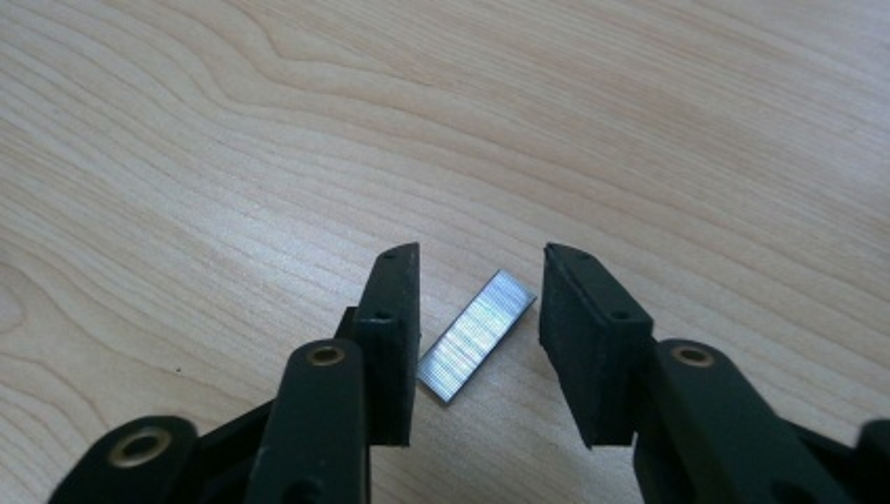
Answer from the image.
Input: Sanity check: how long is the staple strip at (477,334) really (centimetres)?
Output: 3.5 centimetres
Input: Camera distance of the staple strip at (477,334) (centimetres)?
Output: 11.5 centimetres
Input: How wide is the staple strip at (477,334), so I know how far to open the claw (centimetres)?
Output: 1.3 centimetres
